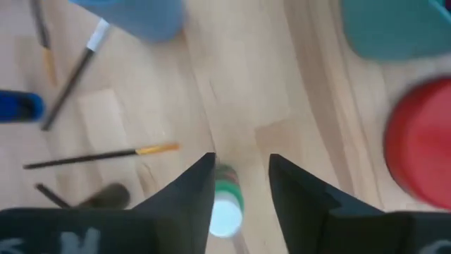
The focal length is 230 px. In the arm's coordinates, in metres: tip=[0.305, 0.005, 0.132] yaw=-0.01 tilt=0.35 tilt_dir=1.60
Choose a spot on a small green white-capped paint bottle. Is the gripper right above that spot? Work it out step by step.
Small green white-capped paint bottle: at (227, 212)
Spot straight below the gripper: (235, 143)
Error right in the picture ≈ -0.009 m
Error up in the picture ≈ -0.041 m
Picture right, in the arm's axes = (cos(yaw), sin(yaw)) = (cos(-0.01), sin(-0.01)) = (1.000, -0.010)
Picture up, in the arm's axes = (-sin(yaw), cos(yaw)) = (0.010, 1.000)
Move = error right × picture right + error up × picture up = -0.009 × (1.000, -0.010) + (-0.041) × (0.010, 1.000) = (-0.009, -0.041) m
Target = tip + move = (0.305, 0.005) + (-0.009, -0.041) = (0.296, -0.036) m
Distance to move = √((-0.009)² + (-0.041)²) = 0.042 m
Lined up (within 0.02 m)? 0.042 ≥ 0.02, so no
